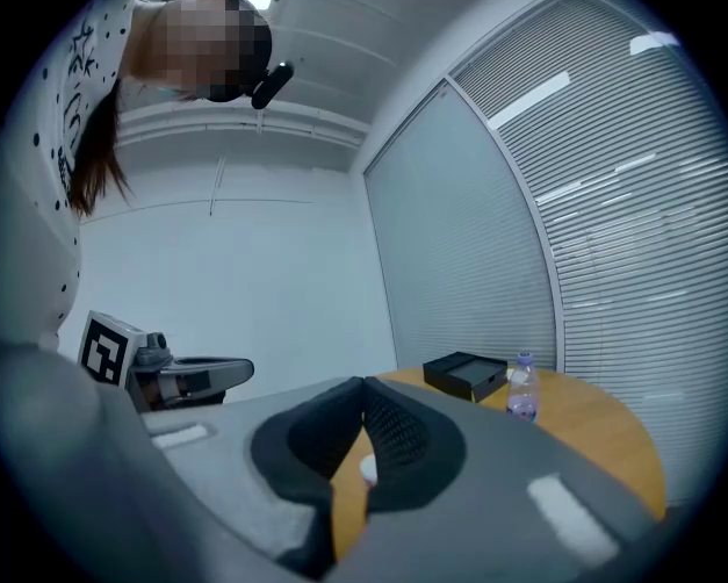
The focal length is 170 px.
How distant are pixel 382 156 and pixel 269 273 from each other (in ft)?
4.50

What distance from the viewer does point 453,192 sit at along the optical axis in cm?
81.8

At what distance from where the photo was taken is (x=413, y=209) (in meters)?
1.08

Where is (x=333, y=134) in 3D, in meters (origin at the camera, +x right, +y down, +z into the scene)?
(-0.298, -1.546, 1.357)

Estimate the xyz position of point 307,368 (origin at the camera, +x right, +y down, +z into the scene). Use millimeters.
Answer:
(-430, 585, 1226)

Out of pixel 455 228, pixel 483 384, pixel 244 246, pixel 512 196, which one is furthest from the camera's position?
pixel 244 246

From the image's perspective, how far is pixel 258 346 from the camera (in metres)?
1.12

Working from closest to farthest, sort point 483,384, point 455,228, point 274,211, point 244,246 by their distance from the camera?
point 483,384 < point 455,228 < point 244,246 < point 274,211

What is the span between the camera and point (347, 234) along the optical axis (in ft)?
5.32

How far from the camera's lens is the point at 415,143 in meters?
0.98

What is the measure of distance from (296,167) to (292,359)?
184.1 centimetres

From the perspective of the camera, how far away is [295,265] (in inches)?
53.23

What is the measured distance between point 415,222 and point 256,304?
4.159 feet

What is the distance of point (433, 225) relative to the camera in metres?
0.97

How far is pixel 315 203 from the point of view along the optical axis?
5.062ft

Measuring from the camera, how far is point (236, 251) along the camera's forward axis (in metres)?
1.17

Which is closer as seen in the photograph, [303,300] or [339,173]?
[303,300]

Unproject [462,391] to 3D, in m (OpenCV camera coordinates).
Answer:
(0.307, 0.315, 0.460)

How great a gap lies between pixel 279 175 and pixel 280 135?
0.73 meters

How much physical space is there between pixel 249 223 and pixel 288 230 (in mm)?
341

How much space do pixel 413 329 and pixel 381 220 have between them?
0.92 meters

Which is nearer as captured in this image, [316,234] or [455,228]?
[455,228]

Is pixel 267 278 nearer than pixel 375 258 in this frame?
Yes
